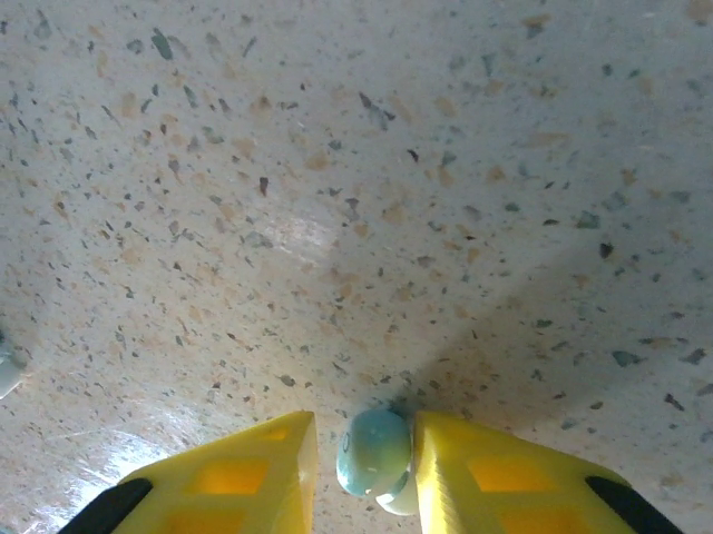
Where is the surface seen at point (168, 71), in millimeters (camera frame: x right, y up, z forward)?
(-34, 36, 78)

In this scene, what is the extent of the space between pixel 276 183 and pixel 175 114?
0.023m

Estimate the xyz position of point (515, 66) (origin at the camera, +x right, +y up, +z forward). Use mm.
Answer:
(22, 29, 60)

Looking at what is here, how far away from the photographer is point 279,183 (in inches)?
3.19

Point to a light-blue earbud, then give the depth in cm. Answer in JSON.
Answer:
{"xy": [373, 451], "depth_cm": 8.9}

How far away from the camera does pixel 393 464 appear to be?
8.9cm

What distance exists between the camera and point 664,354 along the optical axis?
0.072m

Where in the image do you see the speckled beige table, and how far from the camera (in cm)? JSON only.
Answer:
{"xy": [334, 167], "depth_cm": 7.6}

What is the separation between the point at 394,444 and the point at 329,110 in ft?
0.216

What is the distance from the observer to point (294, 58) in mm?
70

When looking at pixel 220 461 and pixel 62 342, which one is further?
pixel 62 342

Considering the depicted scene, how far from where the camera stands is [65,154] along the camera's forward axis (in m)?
0.095

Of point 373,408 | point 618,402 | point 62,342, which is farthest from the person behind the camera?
point 62,342

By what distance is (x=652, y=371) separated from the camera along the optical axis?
0.243 ft

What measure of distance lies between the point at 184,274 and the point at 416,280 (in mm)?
54

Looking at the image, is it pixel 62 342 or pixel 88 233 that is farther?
pixel 62 342

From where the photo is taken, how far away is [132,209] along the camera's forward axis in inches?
3.77

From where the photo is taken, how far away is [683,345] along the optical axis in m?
0.070

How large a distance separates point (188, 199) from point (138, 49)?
2.8 centimetres
